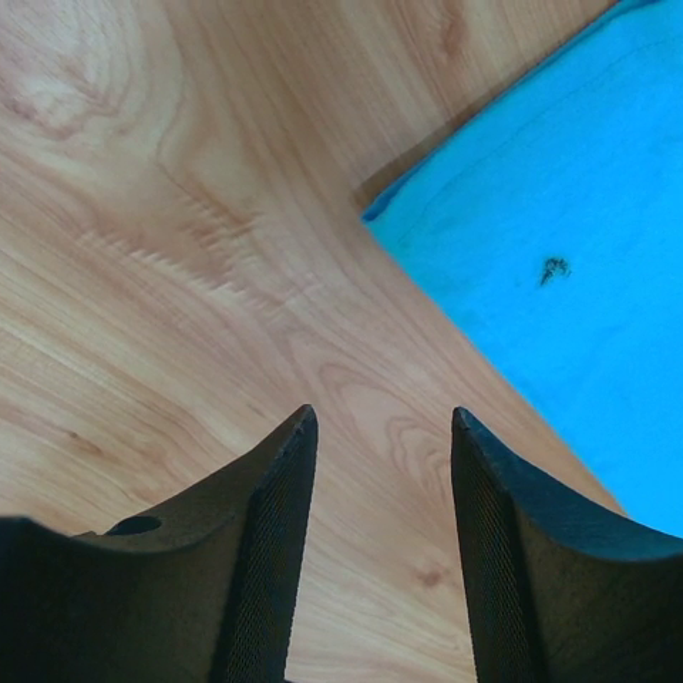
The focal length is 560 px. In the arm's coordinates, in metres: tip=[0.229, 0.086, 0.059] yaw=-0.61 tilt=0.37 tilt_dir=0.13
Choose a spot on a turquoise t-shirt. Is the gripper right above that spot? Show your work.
Turquoise t-shirt: pixel (633, 285)
Spot straight below the gripper: (341, 319)
Gap right in the image ≈ 0.117 m
Gap up in the image ≈ -0.003 m
Image right, in the arm's axes = (cos(yaw), sin(yaw)) = (cos(-0.61), sin(-0.61)) = (0.820, -0.573)
Image up, in the arm's axes = (-sin(yaw), cos(yaw)) = (0.573, 0.820)
Move = gap right × image right + gap up × image up = 0.117 × (0.820, -0.573) + (-0.003) × (0.573, 0.820) = (0.094, -0.070) m
Target = tip + move = (0.229, 0.086) + (0.094, -0.070) = (0.323, 0.016) m
Length of the move = √(0.094² + (-0.070)²) = 0.117 m
Lined up (within 0.02 m)? 0.117 ≥ 0.02, so no
